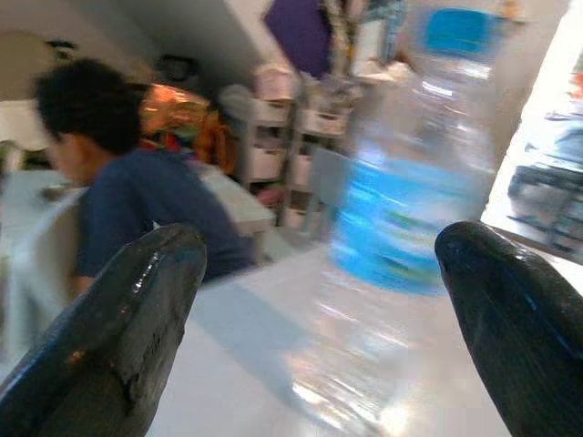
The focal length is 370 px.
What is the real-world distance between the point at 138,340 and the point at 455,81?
0.149 m

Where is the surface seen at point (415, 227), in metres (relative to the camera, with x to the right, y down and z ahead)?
(0.051, 0.006, 0.153)

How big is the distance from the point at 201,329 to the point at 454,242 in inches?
7.98

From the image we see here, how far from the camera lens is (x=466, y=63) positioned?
0.151m

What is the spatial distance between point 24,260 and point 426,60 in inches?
22.23

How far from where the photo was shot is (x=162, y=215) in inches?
26.21

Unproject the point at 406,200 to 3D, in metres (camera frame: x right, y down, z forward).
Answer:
(0.047, -0.005, 0.153)

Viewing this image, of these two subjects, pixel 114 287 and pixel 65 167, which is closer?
pixel 114 287

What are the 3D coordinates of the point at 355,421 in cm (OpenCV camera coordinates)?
(3.6, 11.7, 20.7)

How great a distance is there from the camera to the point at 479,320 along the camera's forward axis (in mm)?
80

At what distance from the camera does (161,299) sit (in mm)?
71

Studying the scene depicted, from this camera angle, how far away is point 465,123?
149mm

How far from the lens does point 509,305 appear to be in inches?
2.71

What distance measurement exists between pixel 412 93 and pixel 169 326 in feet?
0.440

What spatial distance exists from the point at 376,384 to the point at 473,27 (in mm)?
180

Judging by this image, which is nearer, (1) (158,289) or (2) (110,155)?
(1) (158,289)

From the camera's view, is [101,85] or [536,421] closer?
[536,421]

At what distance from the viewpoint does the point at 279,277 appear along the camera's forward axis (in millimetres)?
337

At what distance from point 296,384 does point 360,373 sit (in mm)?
45

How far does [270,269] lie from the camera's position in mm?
348

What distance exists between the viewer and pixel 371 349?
0.188m

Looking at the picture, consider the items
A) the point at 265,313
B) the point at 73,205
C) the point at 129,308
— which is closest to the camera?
the point at 129,308

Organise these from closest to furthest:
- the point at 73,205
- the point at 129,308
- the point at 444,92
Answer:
the point at 129,308 → the point at 444,92 → the point at 73,205
